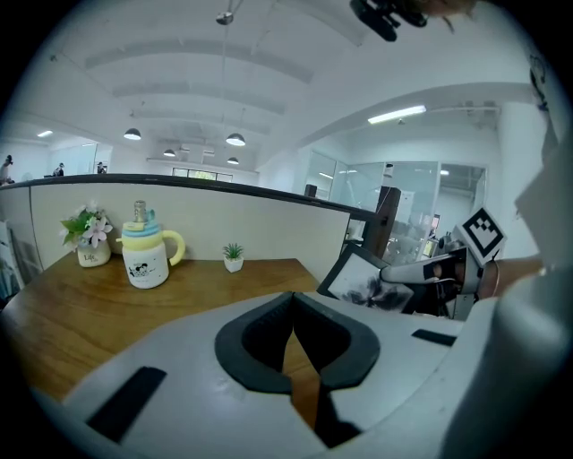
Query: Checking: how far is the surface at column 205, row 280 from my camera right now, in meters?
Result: 0.34 metres
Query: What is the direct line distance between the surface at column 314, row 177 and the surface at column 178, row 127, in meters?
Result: 5.02 metres
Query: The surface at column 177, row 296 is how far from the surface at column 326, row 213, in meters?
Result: 0.63 metres
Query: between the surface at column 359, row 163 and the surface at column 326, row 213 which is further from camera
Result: the surface at column 359, row 163
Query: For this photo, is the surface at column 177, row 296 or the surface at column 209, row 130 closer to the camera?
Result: the surface at column 177, row 296
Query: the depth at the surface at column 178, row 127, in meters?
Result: 3.25 metres
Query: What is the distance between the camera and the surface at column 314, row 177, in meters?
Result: 3.48 metres
